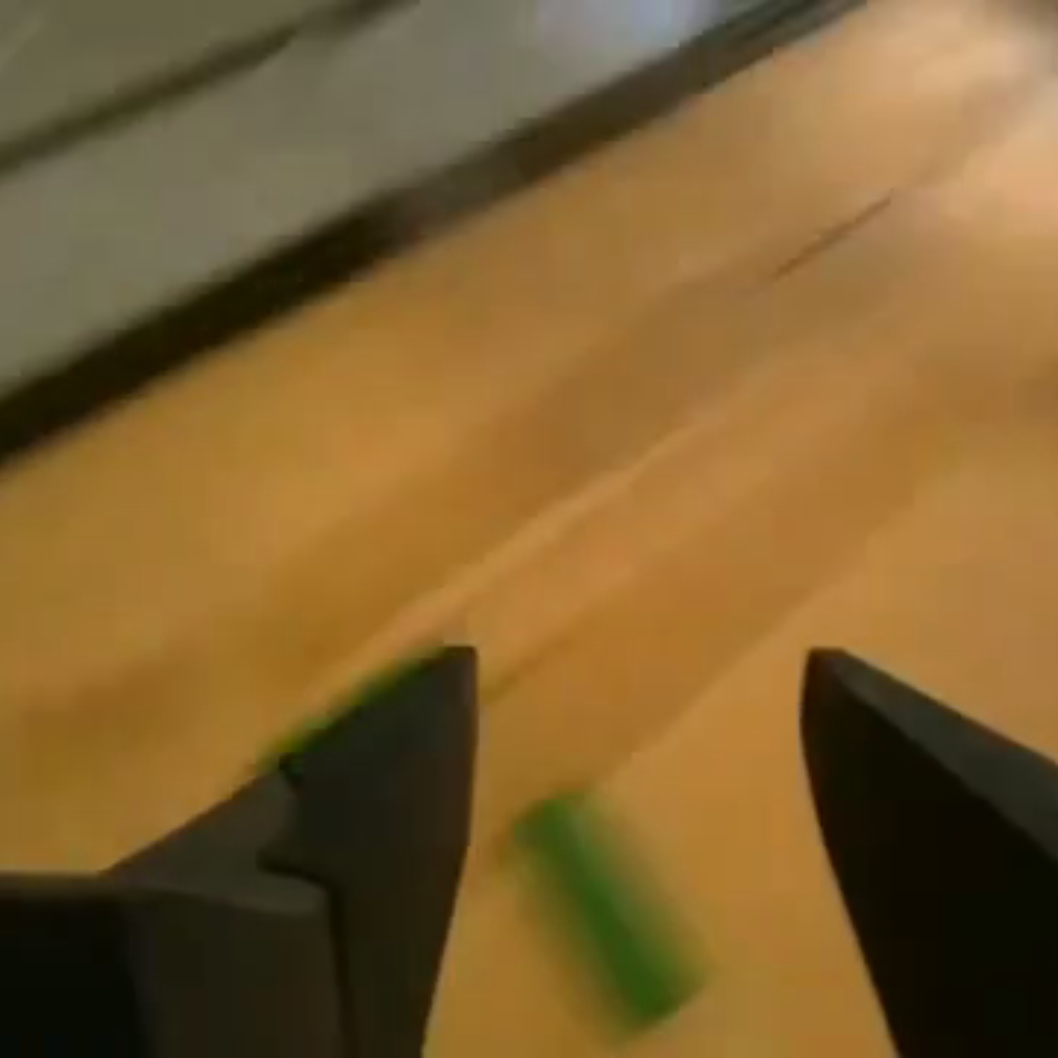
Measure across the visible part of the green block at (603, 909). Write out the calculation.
Actual size ≈ 3.1 cm
Edges: (565, 933), (643, 886)
Size in the image = √((643 - 565)² + (933 - 886)²) = 91 px
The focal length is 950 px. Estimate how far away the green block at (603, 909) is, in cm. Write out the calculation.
Depth = focal length × actual size / size in the image = 950 × 3.1 / 91 = 32.4 cm
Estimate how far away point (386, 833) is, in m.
0.073
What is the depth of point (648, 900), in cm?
32.4
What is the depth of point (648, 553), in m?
0.396
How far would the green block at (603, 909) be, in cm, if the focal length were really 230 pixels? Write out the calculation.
Depth = focal length × actual size / size in the image = 230 × 3.1 / 91 = 7.8 cm
